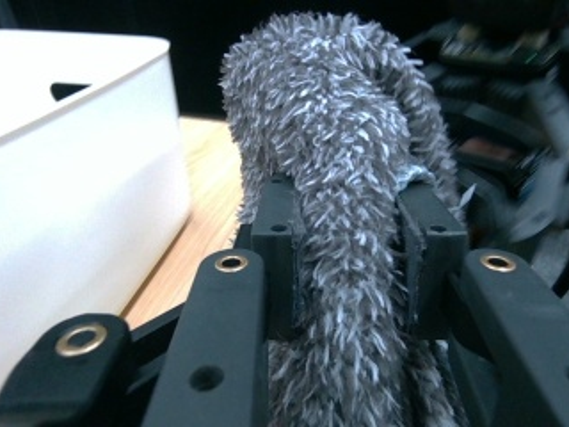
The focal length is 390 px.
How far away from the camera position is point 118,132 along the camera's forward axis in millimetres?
230

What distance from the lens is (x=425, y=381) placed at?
83 millimetres

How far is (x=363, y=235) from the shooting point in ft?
0.28

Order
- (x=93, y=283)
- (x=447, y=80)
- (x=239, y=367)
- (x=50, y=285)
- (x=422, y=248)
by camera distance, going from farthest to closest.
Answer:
(x=93, y=283)
(x=50, y=285)
(x=447, y=80)
(x=422, y=248)
(x=239, y=367)

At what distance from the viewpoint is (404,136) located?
0.324 feet

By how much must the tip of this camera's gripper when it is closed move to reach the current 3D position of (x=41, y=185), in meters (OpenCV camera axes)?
(-0.123, -0.008, 0.076)

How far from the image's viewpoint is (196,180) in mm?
417

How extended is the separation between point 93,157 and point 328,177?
0.549 ft

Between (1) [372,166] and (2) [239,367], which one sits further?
(1) [372,166]

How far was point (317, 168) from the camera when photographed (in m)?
0.09

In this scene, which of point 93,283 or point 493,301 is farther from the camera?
point 93,283

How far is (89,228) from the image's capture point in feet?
0.72

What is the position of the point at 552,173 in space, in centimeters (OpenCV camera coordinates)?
(9.4, -1.4, 12.7)

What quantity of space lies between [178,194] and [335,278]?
261 millimetres

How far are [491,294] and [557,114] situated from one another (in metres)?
0.12

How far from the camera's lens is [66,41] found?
30.1cm

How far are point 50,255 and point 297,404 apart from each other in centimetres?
16.4

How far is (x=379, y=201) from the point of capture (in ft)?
0.29

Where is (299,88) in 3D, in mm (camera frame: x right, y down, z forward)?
(4, -32, 100)

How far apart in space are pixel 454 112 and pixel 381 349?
0.13 m

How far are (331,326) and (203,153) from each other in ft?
1.35

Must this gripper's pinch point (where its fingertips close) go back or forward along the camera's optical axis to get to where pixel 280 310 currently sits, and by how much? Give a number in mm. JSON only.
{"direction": "back", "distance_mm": 23}

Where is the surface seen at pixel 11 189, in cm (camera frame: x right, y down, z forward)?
(-11.3, -1.0, 16.8)

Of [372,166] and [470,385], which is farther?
[372,166]

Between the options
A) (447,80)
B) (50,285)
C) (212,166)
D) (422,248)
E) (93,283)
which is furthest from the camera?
(212,166)

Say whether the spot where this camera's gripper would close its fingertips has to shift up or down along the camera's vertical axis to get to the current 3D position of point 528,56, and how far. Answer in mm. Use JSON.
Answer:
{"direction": "up", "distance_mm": 65}

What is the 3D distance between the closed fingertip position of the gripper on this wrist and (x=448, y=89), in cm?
10.8
